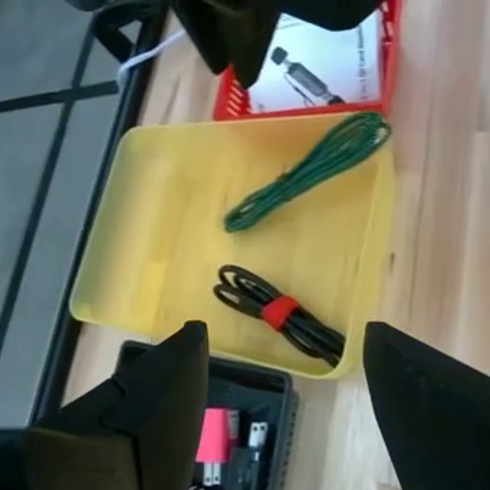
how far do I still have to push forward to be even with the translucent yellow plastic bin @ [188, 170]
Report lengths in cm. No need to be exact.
38 cm more.
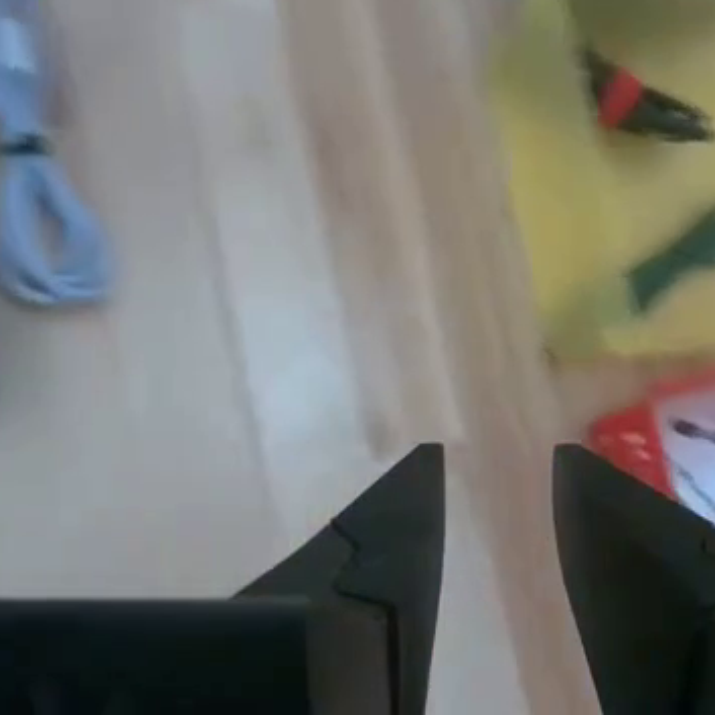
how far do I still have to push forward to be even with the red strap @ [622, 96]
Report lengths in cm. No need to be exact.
27 cm more.
